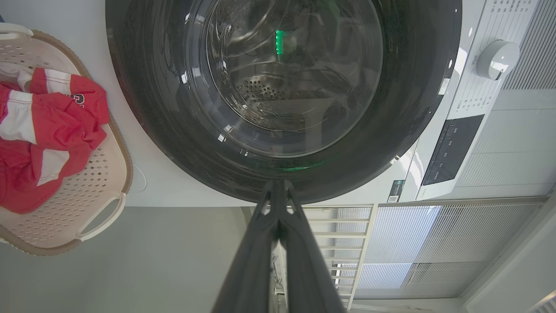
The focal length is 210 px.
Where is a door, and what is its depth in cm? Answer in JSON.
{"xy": [143, 109], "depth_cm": 34.6}
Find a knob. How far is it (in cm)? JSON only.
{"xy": [498, 58], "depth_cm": 31.1}
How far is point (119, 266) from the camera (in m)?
0.571
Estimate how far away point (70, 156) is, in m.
0.361
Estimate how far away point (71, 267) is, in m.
0.442
